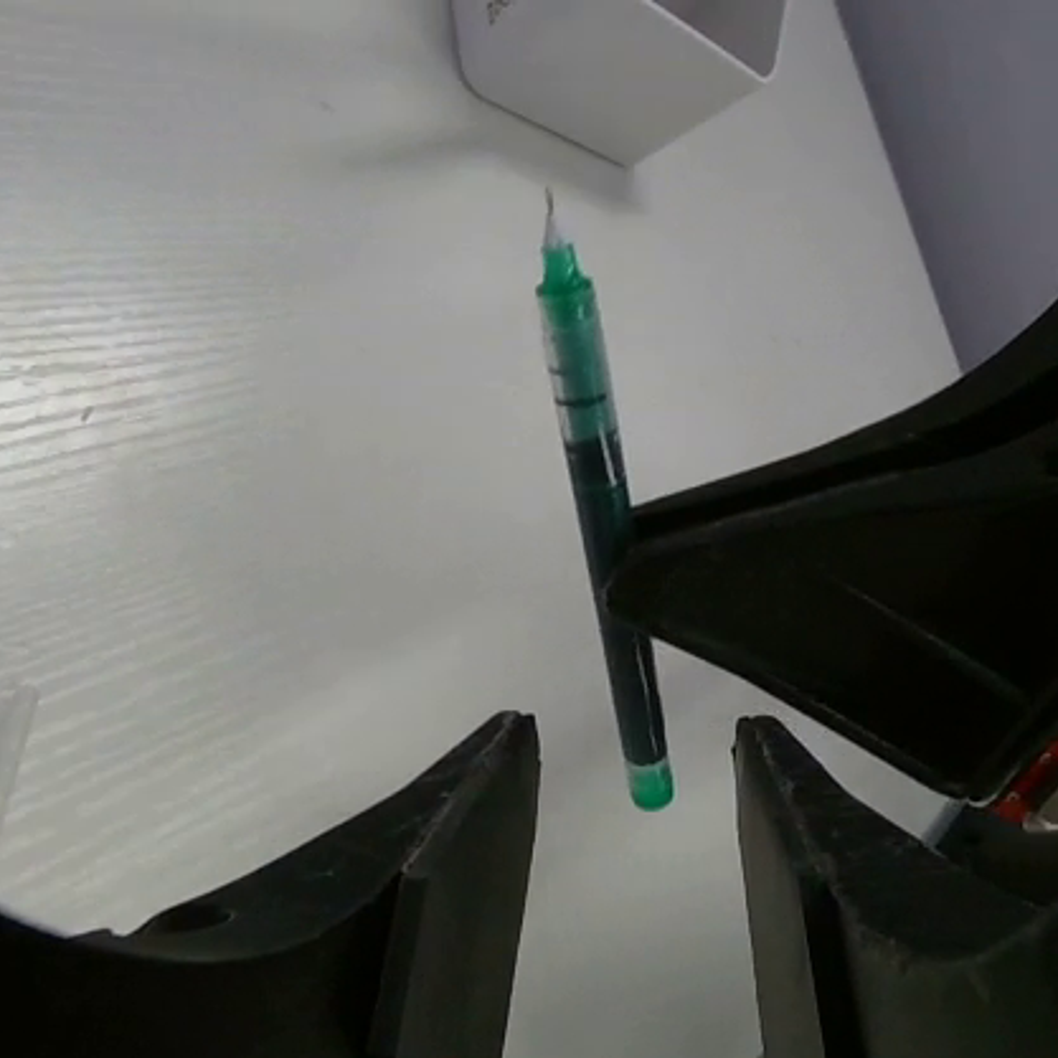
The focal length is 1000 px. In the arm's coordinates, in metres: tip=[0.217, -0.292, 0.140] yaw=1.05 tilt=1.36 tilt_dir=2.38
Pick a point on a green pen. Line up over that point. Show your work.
Green pen: at (572, 323)
Spot straight below the gripper: (224, 827)
Gap right in the image ≈ -0.020 m, after correcting for the viewing angle (in raw pixels, the point is right of the landing spot)
Gap up in the image ≈ 0.060 m
Image right, in the arm's axes = (cos(yaw), sin(yaw)) = (cos(1.05), sin(1.05)) = (0.498, 0.867)
Image up, in the arm's axes = (-sin(yaw), cos(yaw)) = (-0.867, 0.498)
Move = gap right * image right + gap up * image up = -0.020 * (0.498, 0.867) + 0.060 * (-0.867, 0.498) = (-0.062, 0.013) m
Goal = tip + move = (0.217, -0.292) + (-0.062, 0.013) = (0.155, -0.279) m
Distance to move = sqrt((-0.062)^2 + 0.013^2) = 0.063 m
Already lined up (within 0.02 m)? 0.063 >= 0.02, so no
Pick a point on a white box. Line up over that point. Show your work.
White box: at (622, 77)
Spot straight below the gripper: (224, 827)
Gap right in the image ≈ 0.076 m
Gap up in the image ≈ 0.264 m
Image right, in the arm's axes = (cos(yaw), sin(yaw)) = (cos(1.05), sin(1.05)) = (0.498, 0.867)
Image up, in the arm's axes = (-sin(yaw), cos(yaw)) = (-0.867, 0.498)
Move = gap right * image right + gap up * image up = 0.076 * (0.498, 0.867) + 0.264 * (-0.867, 0.498) = (-0.191, 0.197) m
Goal = tip + move = (0.217, -0.292) + (-0.191, 0.197) = (0.026, -0.095) m
Distance to move = sqrt((-0.191)^2 + 0.197^2) = 0.274 m
Already lined up (within 0.02 m)? 0.274 >= 0.02, so no
